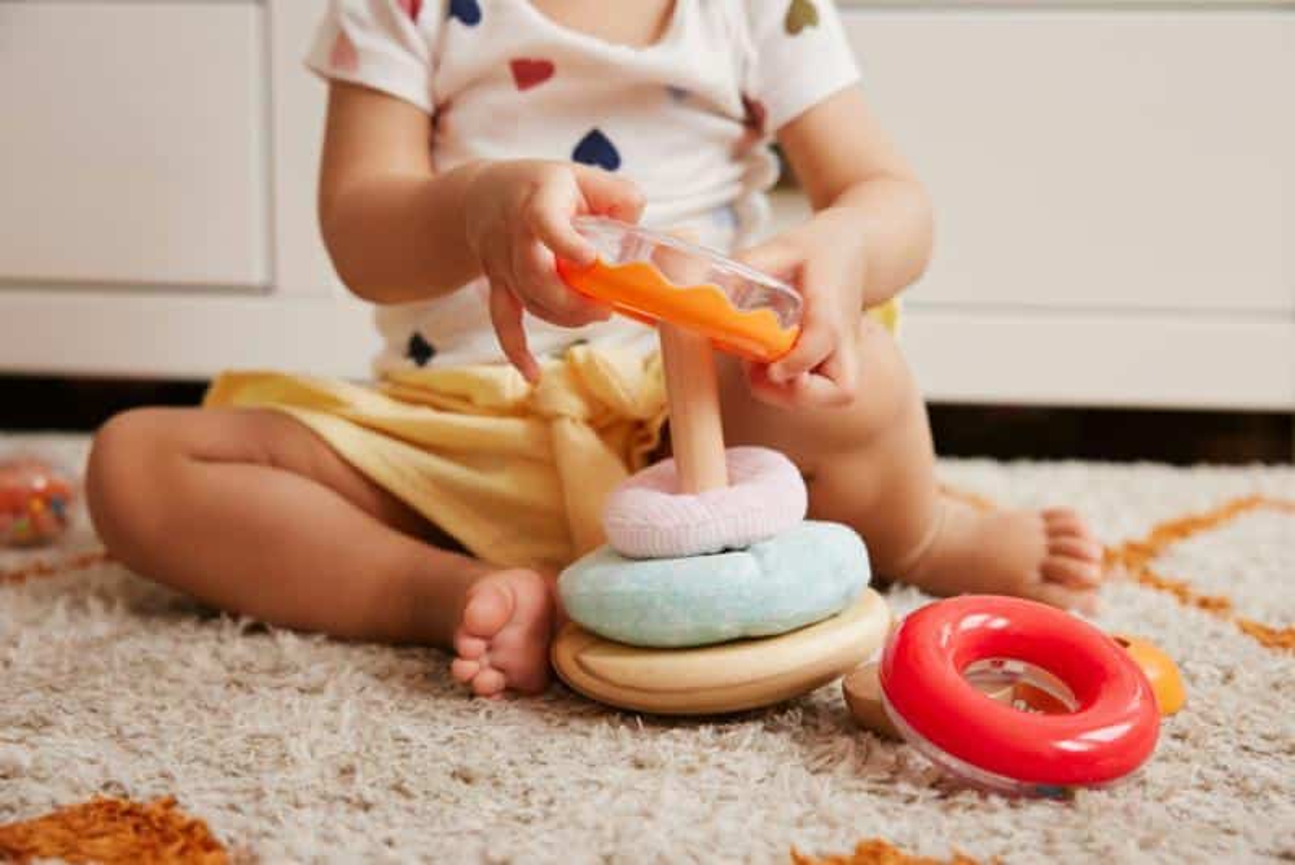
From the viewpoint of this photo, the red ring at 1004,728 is 77.5 cm away.
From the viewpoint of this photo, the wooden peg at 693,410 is 86.7 cm away.
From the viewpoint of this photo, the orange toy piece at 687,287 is 79.7 cm away.
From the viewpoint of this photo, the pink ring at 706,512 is 85.4 cm away.
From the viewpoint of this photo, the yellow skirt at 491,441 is 104.0 cm away.
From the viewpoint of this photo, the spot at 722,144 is 113.5 cm away.
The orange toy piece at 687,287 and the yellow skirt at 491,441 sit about 26.6 cm from each other.
